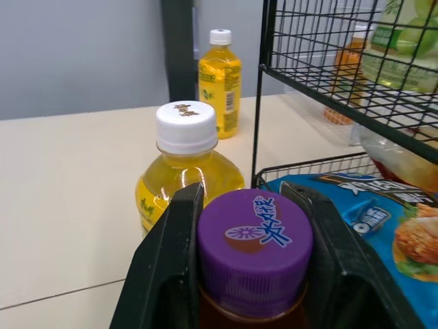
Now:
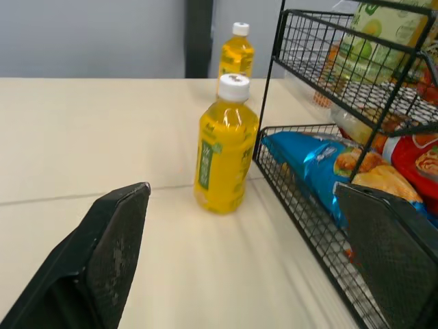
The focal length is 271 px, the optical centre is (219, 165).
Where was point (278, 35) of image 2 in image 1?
[267, 29]
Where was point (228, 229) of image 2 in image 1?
out of view
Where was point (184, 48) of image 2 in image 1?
[165, 69]
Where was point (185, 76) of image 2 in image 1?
[169, 101]
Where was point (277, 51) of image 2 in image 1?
[267, 57]
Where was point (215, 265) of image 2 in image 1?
out of view
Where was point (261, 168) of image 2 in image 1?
hidden
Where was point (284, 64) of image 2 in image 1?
[280, 74]
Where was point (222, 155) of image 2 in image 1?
hidden
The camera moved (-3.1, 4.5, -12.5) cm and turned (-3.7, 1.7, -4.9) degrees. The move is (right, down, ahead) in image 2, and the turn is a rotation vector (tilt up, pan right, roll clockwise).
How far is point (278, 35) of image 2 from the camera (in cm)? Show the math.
Match in image 1: (267, 29)
Lens distortion: small
With the camera's turn undone = (267, 29) rotated by (3.7, -1.7, 4.9) degrees = (273, 12)
Parallax in y = 12 - 35 = -23 px
Pixels from centre = 12 - 165 = -153 px
Depth = (focal length * move down - pixels from centre * move ahead) / parallax = (271 * 4.5 - (-153) * (-12.5)) / (-23) = (1219.5 - 1912.5) / (-23) = -693 / (-23) = 30.1 cm
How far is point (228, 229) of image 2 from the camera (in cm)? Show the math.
Match in image 1: out of view, so can't triangulate
Estimated depth ~ 30.2 cm
